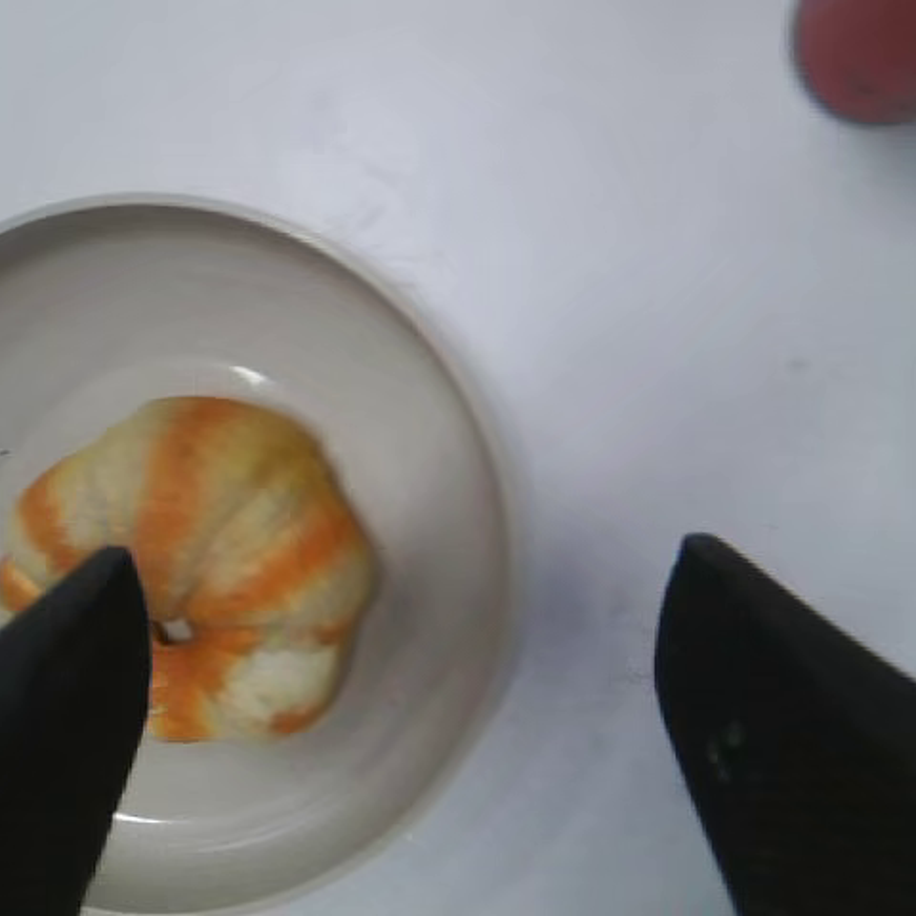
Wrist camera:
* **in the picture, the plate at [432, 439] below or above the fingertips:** above
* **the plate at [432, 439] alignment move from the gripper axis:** 0.4 in right, then 1.9 in down
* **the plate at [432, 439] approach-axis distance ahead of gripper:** 6.1 in
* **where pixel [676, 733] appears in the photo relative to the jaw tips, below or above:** below
